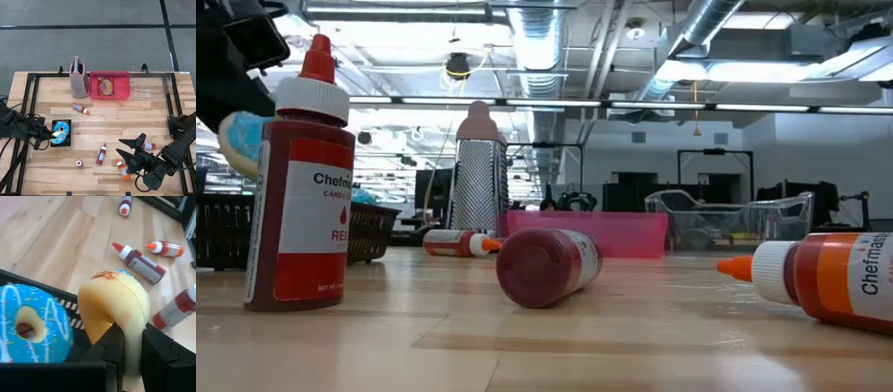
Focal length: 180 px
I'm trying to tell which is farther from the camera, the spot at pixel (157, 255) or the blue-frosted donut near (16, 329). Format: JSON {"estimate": "spot at pixel (157, 255)"}
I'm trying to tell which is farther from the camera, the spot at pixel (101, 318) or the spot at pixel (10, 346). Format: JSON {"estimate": "spot at pixel (10, 346)"}
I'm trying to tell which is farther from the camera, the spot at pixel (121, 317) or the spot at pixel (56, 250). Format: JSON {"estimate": "spot at pixel (56, 250)"}
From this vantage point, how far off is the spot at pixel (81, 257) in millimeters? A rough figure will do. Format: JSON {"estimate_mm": 328}
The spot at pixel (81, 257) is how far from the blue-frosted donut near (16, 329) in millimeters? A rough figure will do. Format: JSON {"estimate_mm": 209}
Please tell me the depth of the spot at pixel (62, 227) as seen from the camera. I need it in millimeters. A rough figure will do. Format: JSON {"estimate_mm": 361}
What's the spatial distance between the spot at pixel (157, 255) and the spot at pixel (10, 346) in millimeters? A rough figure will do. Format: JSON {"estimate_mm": 407}
